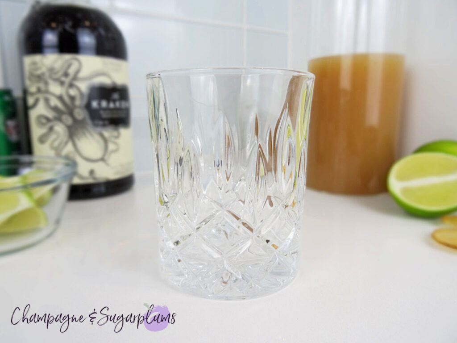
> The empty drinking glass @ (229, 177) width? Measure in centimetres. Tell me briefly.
Measured across, the empty drinking glass @ (229, 177) comes to 7.2 centimeters.
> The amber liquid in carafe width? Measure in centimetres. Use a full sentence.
The physical width of the amber liquid in carafe comes out to 7.6 centimeters.
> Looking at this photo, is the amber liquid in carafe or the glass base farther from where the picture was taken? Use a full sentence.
Between the amber liquid in carafe and the glass base, the object deeper in the scene is the amber liquid in carafe.
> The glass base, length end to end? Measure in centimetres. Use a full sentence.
The overall length of the glass base works out to 6.5 centimeters.
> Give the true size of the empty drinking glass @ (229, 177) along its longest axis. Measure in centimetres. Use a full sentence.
Along its longest axis, the empty drinking glass @ (229, 177) measures 11.0 centimeters.
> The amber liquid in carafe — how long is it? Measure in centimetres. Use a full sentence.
The physical length of the amber liquid in carafe comes to roughly 12.1 centimeters.
